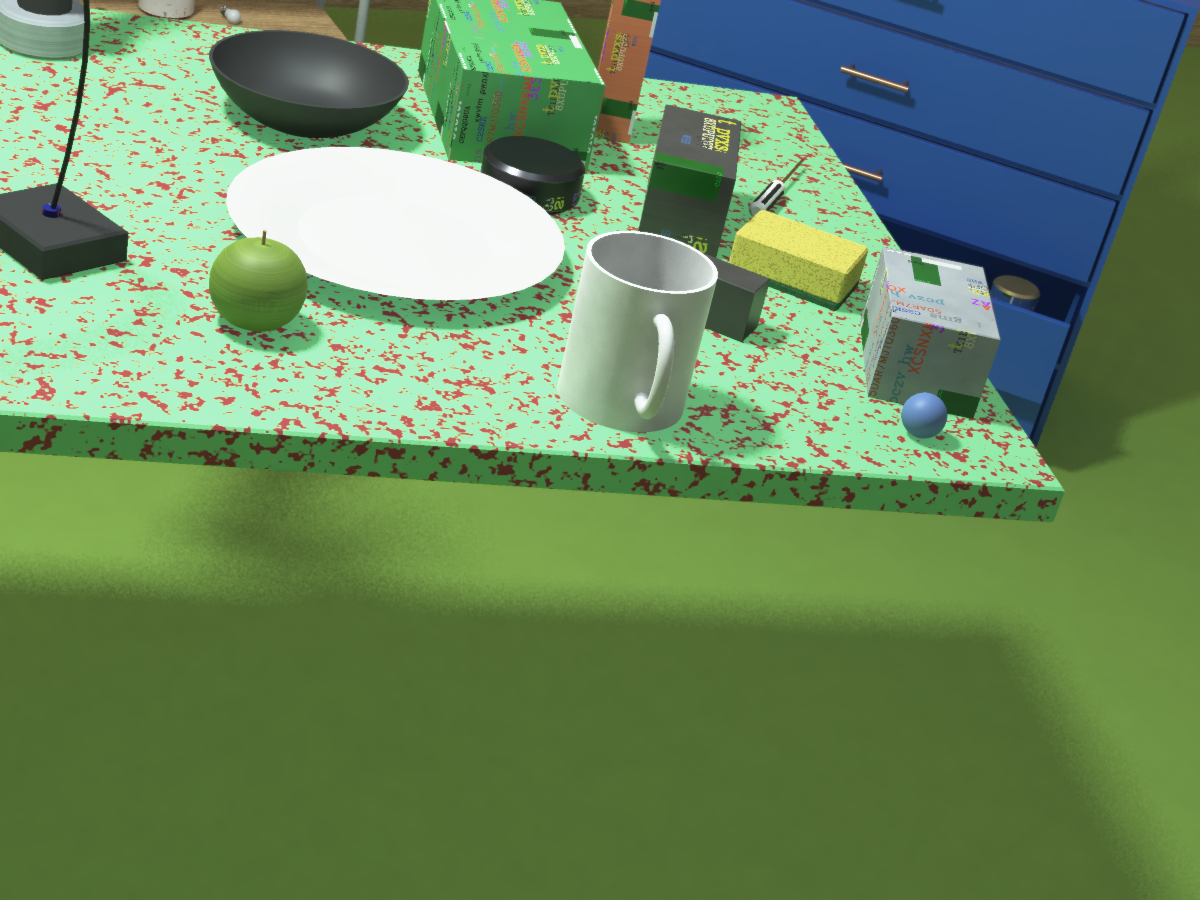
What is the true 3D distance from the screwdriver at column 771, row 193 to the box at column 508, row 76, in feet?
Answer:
It comes to 0.8 feet.
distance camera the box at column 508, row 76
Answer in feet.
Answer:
The depth is 5.2 feet.
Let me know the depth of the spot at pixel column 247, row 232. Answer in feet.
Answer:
That's 4.5 feet.
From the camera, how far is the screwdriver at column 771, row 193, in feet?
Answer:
The depth is 5.4 feet.
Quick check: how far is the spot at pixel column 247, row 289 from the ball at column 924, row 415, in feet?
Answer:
The distance is about 1.6 feet.
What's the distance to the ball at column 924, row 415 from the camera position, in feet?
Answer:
Approximately 4.4 feet.
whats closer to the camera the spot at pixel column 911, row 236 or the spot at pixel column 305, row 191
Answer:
The closer one is the spot at pixel column 305, row 191.
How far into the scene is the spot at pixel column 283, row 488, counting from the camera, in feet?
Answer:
The spot at pixel column 283, row 488 sits about 8.4 feet away.
